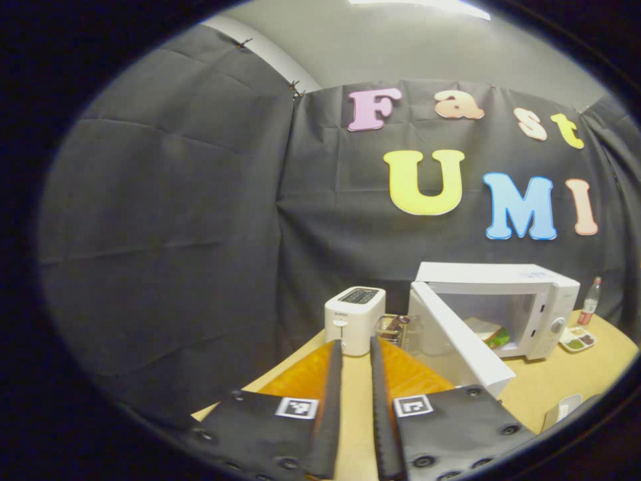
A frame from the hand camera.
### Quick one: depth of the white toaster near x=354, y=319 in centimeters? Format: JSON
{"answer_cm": 52.3}

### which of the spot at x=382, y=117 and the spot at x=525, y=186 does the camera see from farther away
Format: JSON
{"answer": "spot at x=382, y=117"}

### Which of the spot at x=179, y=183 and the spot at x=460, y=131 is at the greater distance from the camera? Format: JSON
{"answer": "spot at x=460, y=131"}

